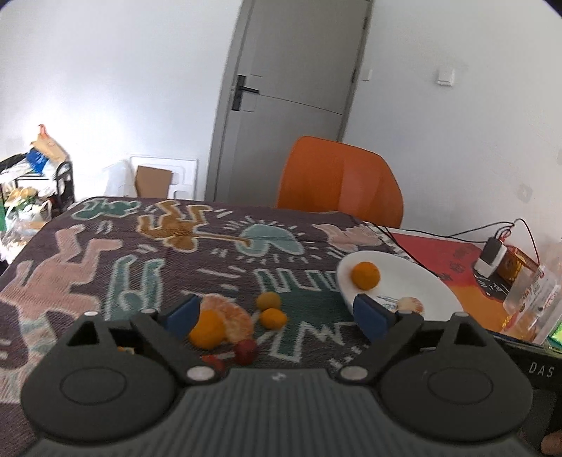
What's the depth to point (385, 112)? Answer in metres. Around 1.308m.
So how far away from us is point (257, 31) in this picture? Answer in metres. Around 1.276m.
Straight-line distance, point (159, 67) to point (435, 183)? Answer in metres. Around 1.659m.
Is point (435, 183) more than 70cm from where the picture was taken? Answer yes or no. Yes.
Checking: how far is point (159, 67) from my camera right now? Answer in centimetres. Around 125.5cm.
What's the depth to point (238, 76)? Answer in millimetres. Around 1408mm.
